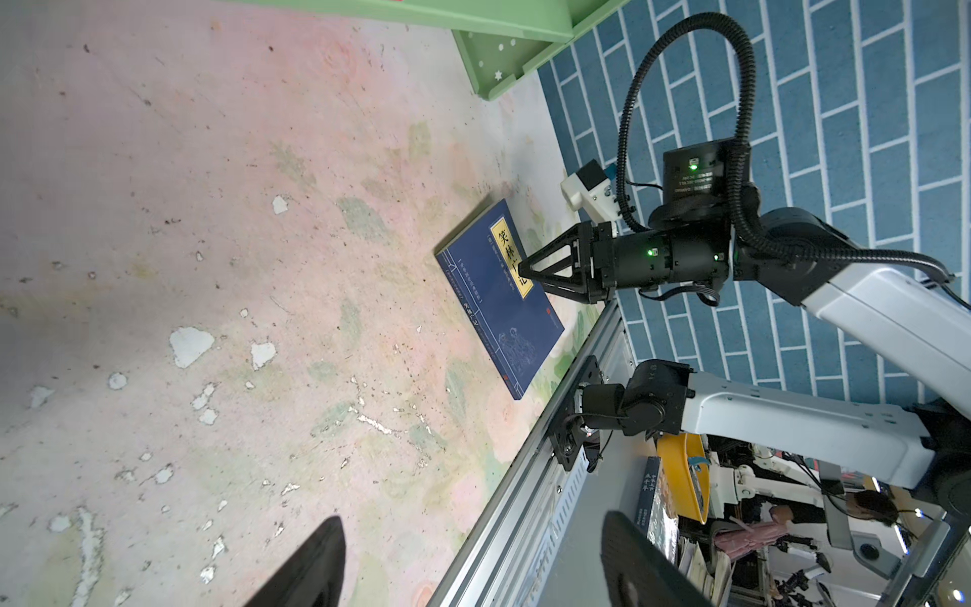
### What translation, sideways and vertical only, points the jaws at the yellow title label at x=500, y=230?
3.8 centimetres right, 0.6 centimetres up

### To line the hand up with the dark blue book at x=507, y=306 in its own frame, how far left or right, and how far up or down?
4.5 centimetres right, 6.6 centimetres down

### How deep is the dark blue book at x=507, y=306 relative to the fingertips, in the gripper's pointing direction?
30.3 centimetres

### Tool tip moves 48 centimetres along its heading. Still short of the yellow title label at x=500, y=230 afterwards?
no

